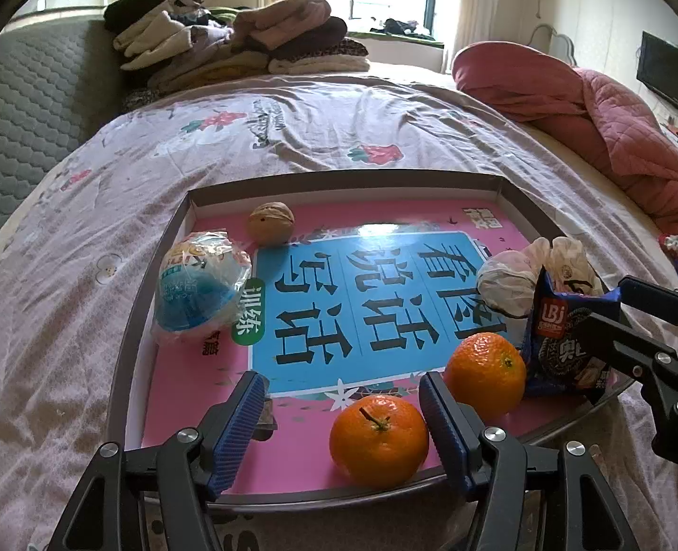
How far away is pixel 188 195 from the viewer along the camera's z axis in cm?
22.1

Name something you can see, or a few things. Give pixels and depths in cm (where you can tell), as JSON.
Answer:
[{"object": "bedsheet", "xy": [56, 269]}, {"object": "walnut", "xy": [269, 224], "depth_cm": 19.6}, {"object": "wrapped snack ball", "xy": [199, 293], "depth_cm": 12.5}, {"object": "shallow box lid", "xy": [142, 311], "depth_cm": 13.8}]

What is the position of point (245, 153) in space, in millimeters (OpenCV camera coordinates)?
(-115, -153, 326)

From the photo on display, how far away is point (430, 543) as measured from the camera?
0.263 feet

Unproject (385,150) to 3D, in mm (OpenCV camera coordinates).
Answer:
(58, -161, 345)

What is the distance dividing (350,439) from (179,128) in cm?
53.7

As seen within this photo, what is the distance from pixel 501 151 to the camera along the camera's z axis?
0.381 meters

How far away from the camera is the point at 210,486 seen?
5.5cm

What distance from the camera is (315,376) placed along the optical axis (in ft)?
0.456

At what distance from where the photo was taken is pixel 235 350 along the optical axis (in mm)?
149

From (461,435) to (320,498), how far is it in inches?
2.65

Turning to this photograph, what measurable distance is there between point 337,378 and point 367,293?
0.059m

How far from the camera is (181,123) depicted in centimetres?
43.4

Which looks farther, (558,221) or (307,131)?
(307,131)

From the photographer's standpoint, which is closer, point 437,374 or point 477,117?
point 437,374

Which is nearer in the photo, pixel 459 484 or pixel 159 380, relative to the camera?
pixel 459 484

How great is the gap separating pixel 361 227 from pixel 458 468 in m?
0.186

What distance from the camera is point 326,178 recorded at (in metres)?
0.240
